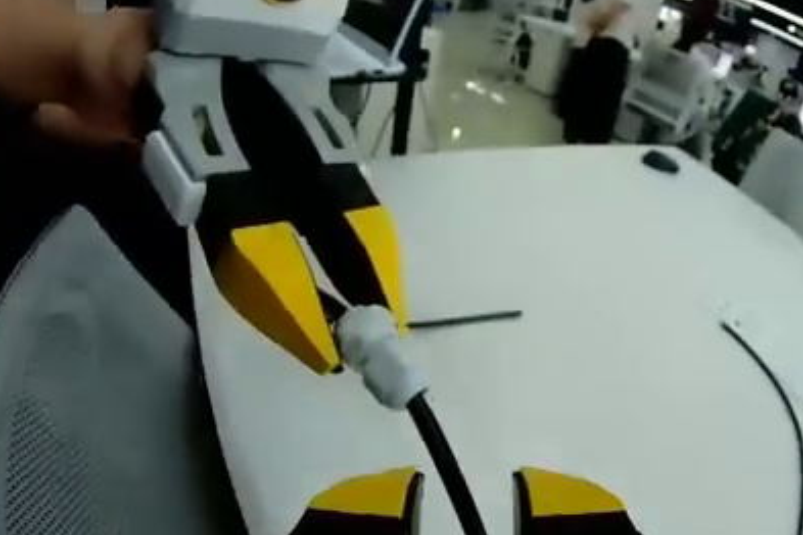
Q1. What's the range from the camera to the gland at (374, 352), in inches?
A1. The camera is 4.6 in from the gland at (374, 352).

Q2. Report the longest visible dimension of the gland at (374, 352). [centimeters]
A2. It's about 3.2 cm long.

